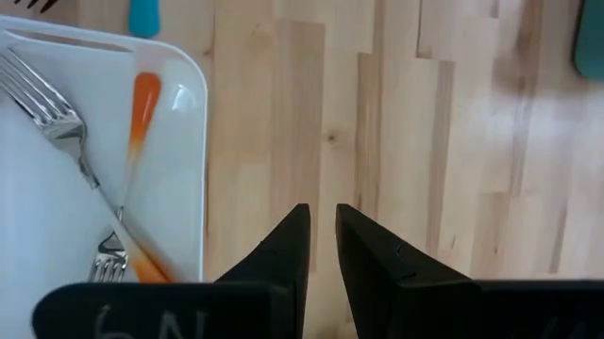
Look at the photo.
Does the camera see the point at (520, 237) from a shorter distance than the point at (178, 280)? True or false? false
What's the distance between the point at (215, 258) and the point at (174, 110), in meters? 0.125
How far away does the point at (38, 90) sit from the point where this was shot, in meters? 0.197
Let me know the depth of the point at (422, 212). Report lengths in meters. 0.304
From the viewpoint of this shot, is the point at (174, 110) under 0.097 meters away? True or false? false
